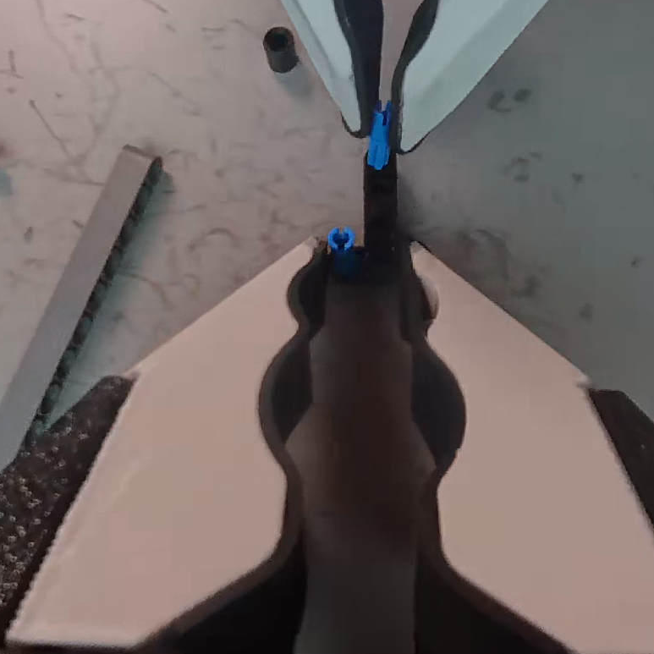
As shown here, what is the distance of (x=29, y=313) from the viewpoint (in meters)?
0.159

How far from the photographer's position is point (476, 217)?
0.511 feet

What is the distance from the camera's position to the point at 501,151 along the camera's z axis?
0.158m

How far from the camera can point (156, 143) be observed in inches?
6.48

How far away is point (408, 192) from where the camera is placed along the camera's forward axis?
15.8cm

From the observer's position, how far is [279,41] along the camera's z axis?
6.37 inches

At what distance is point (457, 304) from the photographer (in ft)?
0.367

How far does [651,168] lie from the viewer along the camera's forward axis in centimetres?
15.5
